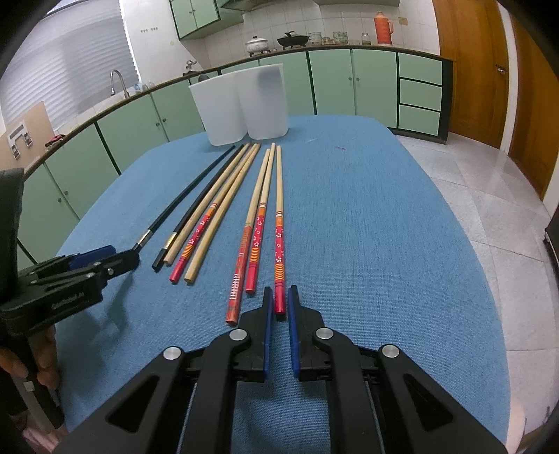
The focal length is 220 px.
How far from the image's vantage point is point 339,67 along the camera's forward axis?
127.9 centimetres

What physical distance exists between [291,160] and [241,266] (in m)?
0.163

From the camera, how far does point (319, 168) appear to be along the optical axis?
228 mm

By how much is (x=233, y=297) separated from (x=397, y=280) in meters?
0.103

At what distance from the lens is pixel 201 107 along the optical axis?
0.953 feet

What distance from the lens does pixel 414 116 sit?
51.09 inches

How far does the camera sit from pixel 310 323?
3.41 inches

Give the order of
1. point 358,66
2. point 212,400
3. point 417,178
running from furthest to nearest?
point 358,66 → point 417,178 → point 212,400

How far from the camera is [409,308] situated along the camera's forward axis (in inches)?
4.09

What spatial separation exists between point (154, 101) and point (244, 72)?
153.7cm

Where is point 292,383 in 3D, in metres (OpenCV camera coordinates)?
(0.006, 0.073, 0.090)

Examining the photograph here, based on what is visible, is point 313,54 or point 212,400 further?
point 313,54

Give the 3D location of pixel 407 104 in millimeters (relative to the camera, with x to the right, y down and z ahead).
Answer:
(1034, -1076, 1260)

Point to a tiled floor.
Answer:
(489, 196)

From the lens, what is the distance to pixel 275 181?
0.223m

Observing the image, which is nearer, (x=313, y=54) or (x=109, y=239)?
(x=109, y=239)

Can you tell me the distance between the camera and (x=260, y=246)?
0.515ft

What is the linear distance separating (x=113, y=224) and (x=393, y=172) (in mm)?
365
